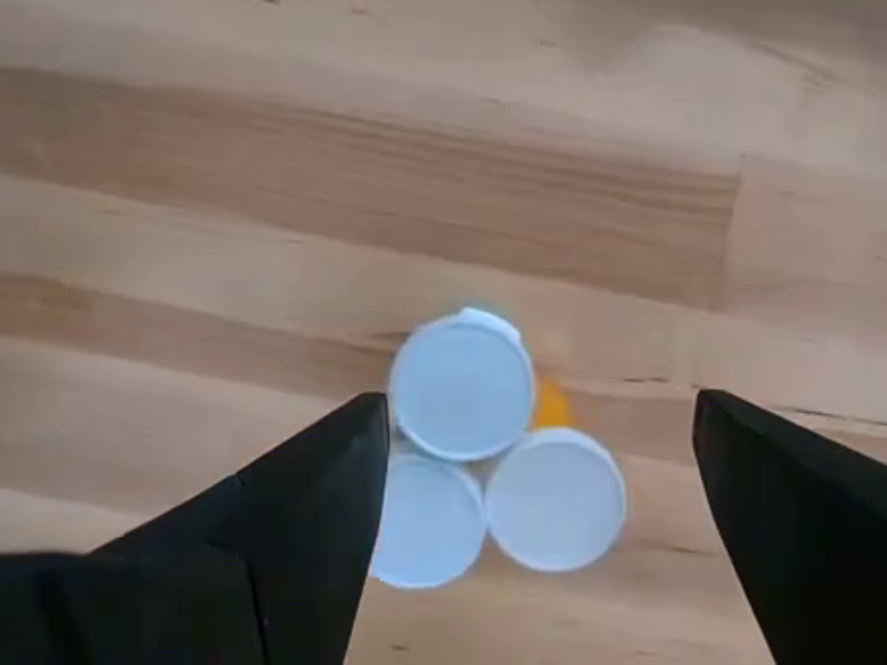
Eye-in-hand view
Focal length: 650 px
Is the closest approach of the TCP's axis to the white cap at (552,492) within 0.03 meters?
Yes.
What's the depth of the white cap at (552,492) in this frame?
Maybe 0.119 meters.
